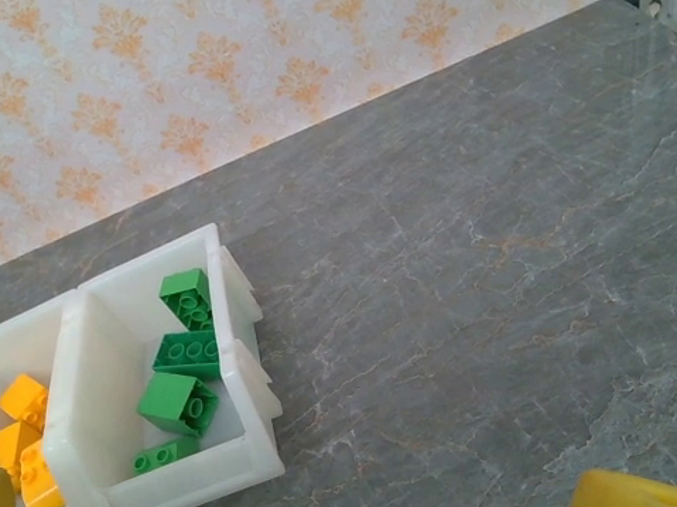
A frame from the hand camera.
### If you push the green lego at (178, 448) sideways from its right side, as seen from the camera, does it move away from the gripper or toward the gripper?
a) toward the gripper b) away from the gripper
b) away from the gripper

### If the green lego at (178, 448) were shoved to the left across the picture, would it head toward the middle or the edge?
a) the edge b) the middle
a) the edge

